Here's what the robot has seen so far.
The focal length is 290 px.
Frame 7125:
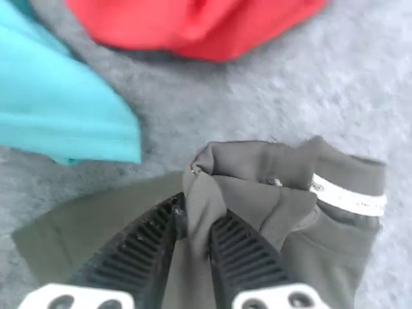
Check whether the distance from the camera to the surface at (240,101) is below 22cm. yep
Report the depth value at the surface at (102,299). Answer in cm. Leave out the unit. 7.0
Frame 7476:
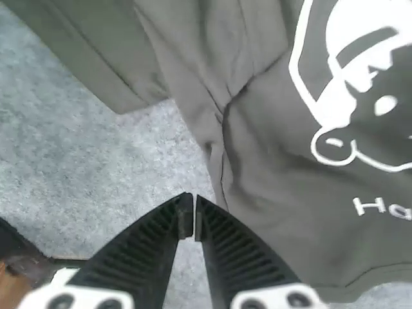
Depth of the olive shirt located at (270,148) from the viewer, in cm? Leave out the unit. 18.6
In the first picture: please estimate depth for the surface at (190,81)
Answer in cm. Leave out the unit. 16.4
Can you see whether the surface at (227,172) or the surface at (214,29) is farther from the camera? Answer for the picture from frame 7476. surface at (227,172)
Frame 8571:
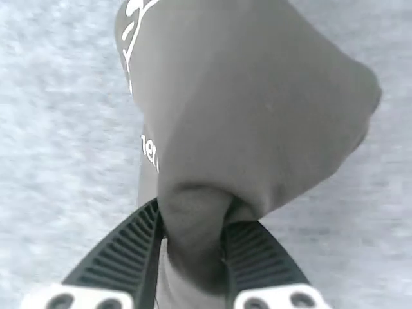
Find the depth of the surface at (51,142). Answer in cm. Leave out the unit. 23.9
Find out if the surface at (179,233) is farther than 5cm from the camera yep
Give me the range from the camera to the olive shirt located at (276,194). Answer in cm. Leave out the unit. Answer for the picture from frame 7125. 15.6
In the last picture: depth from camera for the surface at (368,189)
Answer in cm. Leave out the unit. 22.5
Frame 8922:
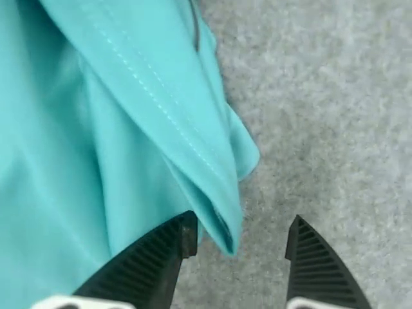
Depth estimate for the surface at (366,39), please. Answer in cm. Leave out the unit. 16.0
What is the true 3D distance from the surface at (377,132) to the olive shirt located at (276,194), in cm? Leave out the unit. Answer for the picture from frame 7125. 8.8
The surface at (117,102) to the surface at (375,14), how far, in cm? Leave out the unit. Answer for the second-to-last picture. 19.8
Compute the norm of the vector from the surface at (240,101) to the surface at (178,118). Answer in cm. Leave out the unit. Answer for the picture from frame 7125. 3.8
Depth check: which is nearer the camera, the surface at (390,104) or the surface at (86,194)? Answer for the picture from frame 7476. surface at (390,104)
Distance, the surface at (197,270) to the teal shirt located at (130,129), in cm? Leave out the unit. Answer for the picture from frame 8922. 10.6
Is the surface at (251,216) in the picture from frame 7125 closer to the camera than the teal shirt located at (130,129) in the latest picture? nope
